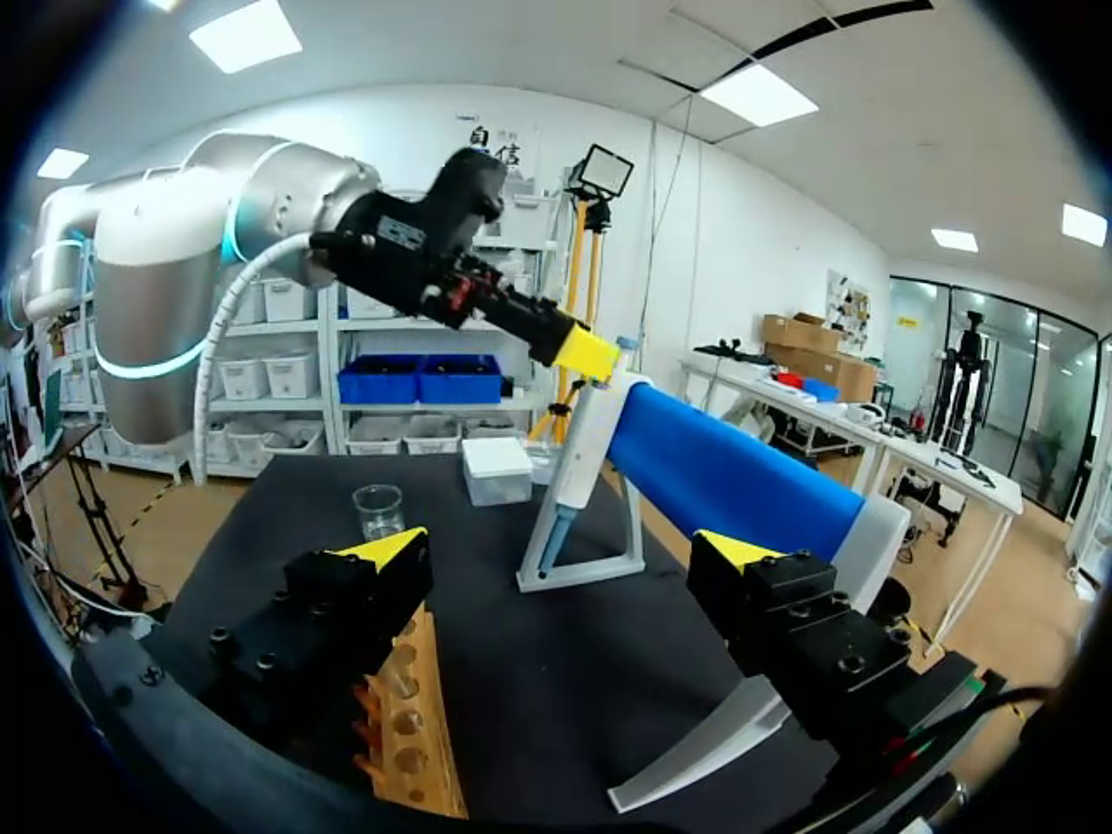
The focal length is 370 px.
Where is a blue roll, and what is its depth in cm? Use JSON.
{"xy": [708, 476], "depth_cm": 19.5}
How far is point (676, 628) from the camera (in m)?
0.344
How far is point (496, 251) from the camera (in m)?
1.968
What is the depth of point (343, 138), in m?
1.579
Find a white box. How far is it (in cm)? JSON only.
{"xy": [496, 461], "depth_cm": 59.3}
